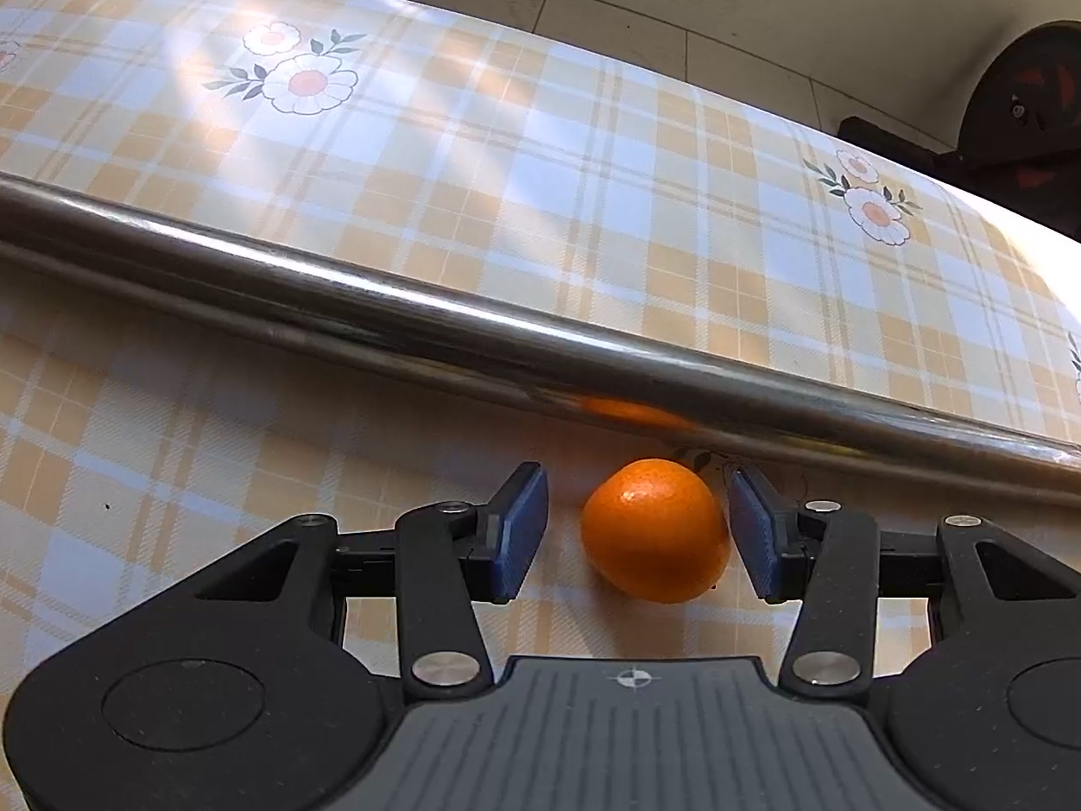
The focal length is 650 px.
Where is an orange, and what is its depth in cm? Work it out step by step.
Position in the image: (654, 531)
Edge pixels: (610, 581), (706, 485)
Size in pixels = √((706 − 610)² + (581 − 485)²) = 136 px
True size ≈ 3.4 cm
Depth = focal length × true size ÷ size in pixels = 650 × 3.4 ÷ 136 = 16.2 cm
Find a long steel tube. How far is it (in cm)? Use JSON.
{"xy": [270, 293], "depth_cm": 15.3}
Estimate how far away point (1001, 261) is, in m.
0.34
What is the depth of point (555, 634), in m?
0.16
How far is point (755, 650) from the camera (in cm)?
17.2
